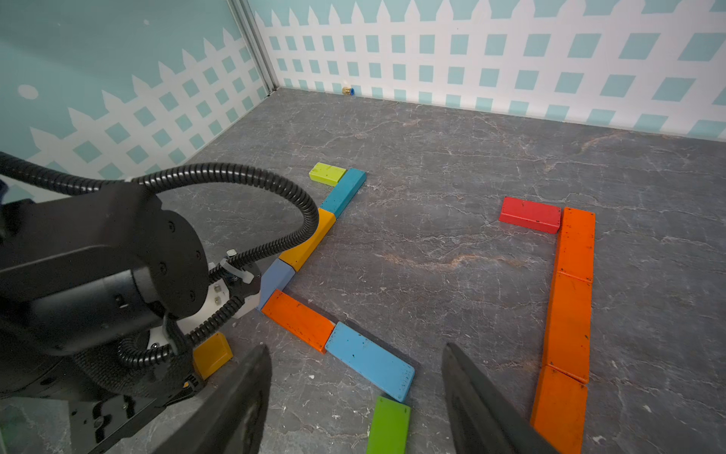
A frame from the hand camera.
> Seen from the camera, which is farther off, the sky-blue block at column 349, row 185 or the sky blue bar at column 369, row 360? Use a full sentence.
Out of the sky-blue block at column 349, row 185 and the sky blue bar at column 369, row 360, the one further from the camera is the sky-blue block.
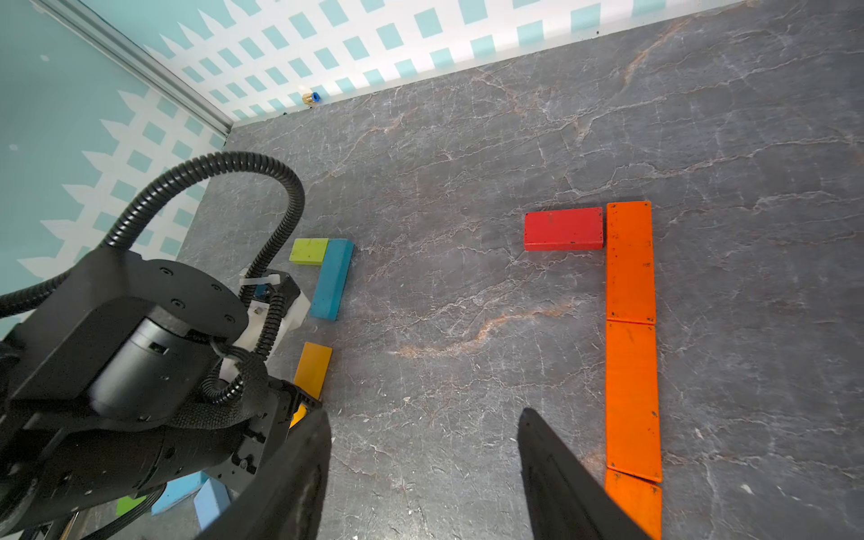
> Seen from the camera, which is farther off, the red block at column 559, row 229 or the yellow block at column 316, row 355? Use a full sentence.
Out of the red block at column 559, row 229 and the yellow block at column 316, row 355, the one further from the camera is the yellow block.
